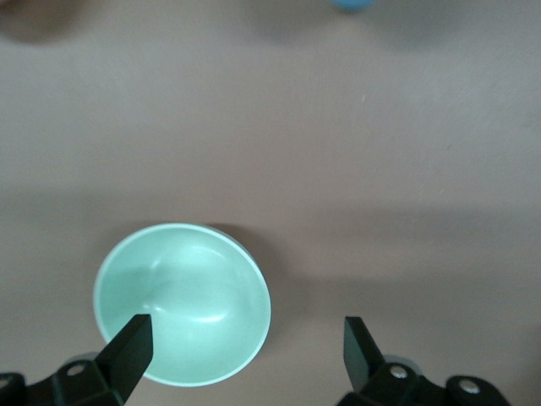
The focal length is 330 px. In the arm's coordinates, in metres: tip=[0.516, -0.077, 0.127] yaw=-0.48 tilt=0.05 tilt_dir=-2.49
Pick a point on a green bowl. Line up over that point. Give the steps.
Green bowl: pixel (187, 275)
Spot straight below the gripper: (259, 266)
Gap right in the picture ≈ -0.067 m
Gap up in the picture ≈ -0.025 m
Picture right, in the arm's axes = (cos(yaw), sin(yaw)) = (cos(-0.48), sin(-0.48)) = (0.887, -0.462)
Picture up, in the arm's axes = (-sin(yaw), cos(yaw)) = (0.462, 0.887)
Move = gap right × picture right + gap up × picture up = -0.067 × (0.887, -0.462) + (-0.025) × (0.462, 0.887) = (-0.071, 0.009) m
New position = tip + move = (0.516, -0.077) + (-0.071, 0.009) = (0.445, -0.068) m
Distance to move = √((-0.071)² + 0.009²) = 0.072 m
Lined up before the move (within 0.02 m)? 0.072 ≥ 0.02, so no
